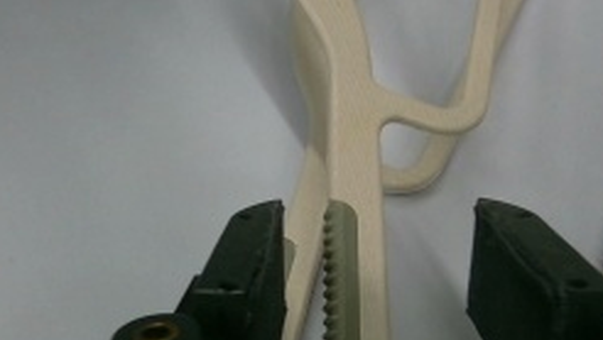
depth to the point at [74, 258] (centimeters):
14.2
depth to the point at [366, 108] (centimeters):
9.9
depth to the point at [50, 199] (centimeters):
15.3
